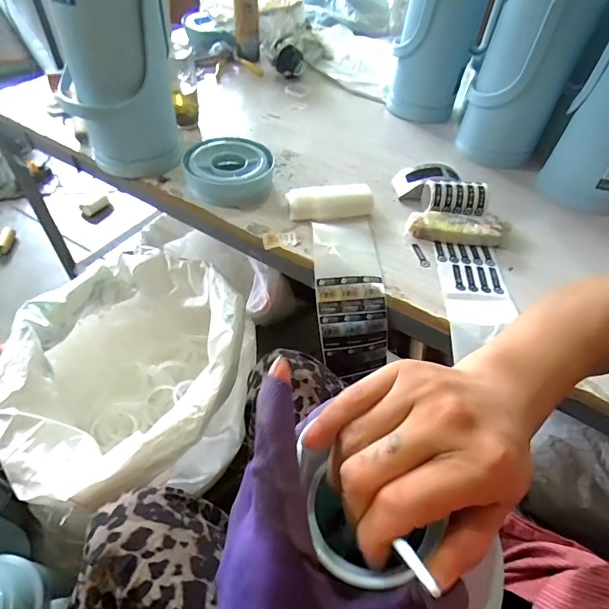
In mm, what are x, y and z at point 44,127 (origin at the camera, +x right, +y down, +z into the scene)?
(-521, -356, 823)

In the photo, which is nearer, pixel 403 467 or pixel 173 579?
pixel 403 467

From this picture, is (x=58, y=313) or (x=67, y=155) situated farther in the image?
(x=67, y=155)

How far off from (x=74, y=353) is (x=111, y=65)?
477mm

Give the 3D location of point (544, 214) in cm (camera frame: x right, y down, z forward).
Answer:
(43.0, -16.1, 73.4)

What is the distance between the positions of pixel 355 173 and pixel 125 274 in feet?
1.50

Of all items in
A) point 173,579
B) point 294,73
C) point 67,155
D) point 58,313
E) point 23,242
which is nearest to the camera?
point 173,579

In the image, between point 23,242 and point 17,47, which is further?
point 17,47

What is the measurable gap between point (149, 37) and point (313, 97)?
0.49 meters

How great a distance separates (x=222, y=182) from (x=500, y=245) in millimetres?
463

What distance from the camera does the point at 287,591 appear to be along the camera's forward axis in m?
0.17

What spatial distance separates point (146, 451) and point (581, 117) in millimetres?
871

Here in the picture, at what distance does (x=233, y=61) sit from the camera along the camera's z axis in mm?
1115

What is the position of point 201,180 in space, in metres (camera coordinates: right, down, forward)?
(-0.168, -0.202, 0.669)

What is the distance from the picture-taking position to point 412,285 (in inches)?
23.67

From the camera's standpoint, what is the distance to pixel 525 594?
39.6cm

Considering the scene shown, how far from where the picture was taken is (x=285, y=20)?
109.2 cm

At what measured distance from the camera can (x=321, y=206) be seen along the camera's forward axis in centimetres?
66.2

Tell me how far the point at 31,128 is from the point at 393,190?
0.73 m

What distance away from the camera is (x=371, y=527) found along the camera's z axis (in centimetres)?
17.8

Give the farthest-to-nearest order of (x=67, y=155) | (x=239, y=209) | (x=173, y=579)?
(x=67, y=155) → (x=239, y=209) → (x=173, y=579)

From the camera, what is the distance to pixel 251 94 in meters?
1.06

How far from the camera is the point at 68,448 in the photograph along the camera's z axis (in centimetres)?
52.9
